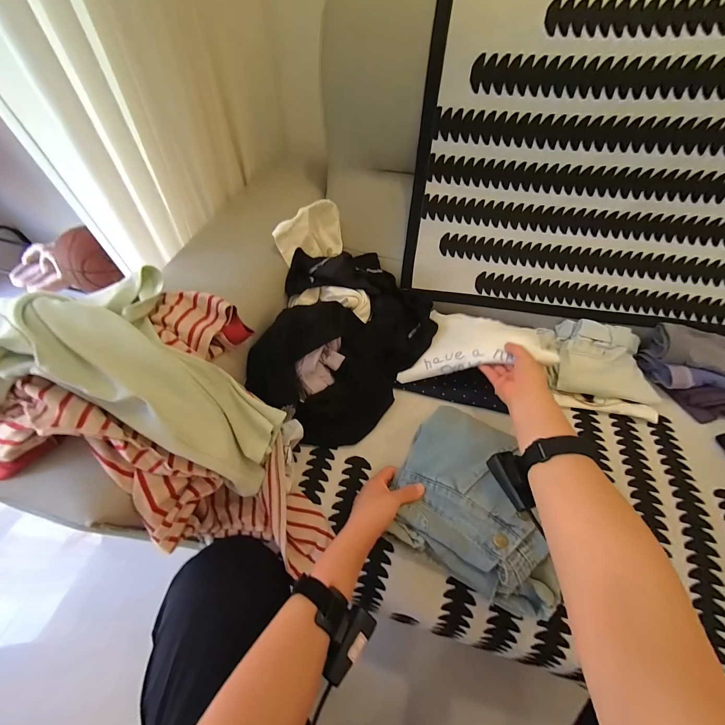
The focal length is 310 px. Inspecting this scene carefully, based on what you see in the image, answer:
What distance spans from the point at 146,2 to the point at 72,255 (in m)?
0.836

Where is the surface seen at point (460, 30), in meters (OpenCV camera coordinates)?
(0.148, -0.502, 0.462)

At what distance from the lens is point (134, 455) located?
12.92 inches

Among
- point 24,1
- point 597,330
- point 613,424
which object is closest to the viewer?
point 24,1

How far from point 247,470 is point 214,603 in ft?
0.531

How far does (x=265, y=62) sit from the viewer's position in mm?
661

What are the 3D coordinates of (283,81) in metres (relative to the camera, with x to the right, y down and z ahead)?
(-0.185, -0.658, 0.715)

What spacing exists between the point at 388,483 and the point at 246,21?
2.915ft

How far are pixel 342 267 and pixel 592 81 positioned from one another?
0.464 m

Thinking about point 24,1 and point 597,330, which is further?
point 597,330

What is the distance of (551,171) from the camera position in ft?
1.767

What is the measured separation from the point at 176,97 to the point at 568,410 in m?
0.849

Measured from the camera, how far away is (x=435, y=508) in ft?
1.392

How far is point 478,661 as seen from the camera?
659 millimetres

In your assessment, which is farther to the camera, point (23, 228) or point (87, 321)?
point (23, 228)

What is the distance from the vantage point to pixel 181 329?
393mm

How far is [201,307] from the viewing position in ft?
1.417

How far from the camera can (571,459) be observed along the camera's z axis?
32.3cm

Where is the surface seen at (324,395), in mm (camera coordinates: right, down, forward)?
(-69, 59, 548)

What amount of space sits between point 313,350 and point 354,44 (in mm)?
514

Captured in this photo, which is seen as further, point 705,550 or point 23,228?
point 23,228

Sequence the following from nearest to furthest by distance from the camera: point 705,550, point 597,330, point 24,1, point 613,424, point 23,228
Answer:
point 24,1 < point 705,550 < point 613,424 < point 597,330 < point 23,228

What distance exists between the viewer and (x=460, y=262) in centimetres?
64.9
